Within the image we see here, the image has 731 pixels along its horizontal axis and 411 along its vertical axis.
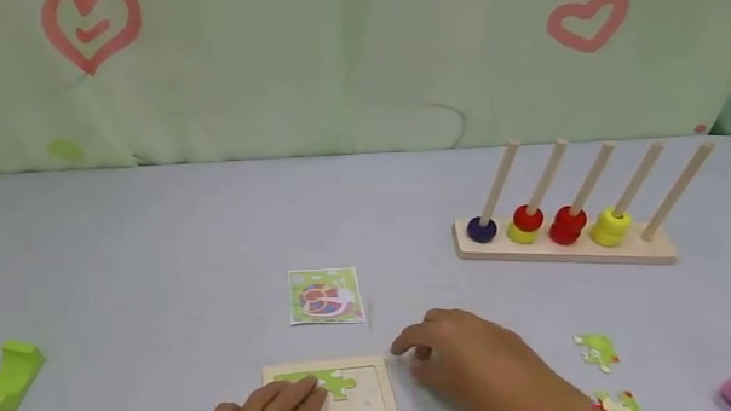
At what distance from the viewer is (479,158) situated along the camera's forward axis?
75.5 cm

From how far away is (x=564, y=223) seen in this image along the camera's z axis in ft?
2.092

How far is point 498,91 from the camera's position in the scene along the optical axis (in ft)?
2.321

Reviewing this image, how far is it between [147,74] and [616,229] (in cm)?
52.3

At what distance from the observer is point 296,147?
0.730 meters

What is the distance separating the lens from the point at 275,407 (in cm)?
46.6

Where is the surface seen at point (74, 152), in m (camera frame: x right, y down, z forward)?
(-0.353, -0.071, 0.673)

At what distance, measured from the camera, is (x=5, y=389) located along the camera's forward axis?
467mm

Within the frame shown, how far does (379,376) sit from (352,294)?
0.094 m

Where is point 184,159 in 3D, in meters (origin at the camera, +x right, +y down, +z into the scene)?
(-0.228, -0.064, 0.721)

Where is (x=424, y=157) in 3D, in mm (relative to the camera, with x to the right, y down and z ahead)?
(71, -68, 754)

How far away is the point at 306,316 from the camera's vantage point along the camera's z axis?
574 mm

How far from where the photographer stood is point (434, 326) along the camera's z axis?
490mm

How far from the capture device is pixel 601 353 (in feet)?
1.876
